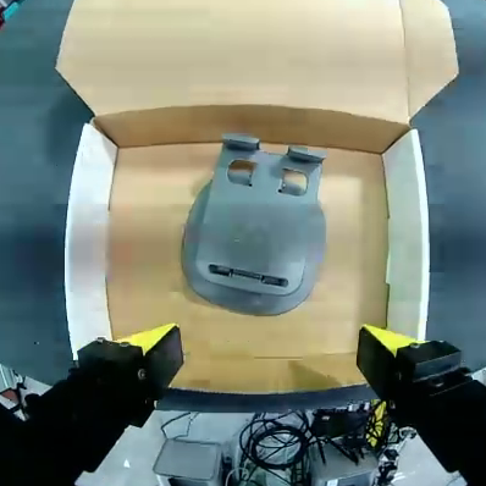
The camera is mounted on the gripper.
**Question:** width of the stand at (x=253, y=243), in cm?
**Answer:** Approximately 7.8cm

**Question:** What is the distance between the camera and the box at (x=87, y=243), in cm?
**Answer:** Approximately 13.2cm

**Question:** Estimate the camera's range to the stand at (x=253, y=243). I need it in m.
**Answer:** Approximately 0.133m

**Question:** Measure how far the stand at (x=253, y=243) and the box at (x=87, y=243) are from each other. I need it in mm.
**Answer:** Approximately 106mm

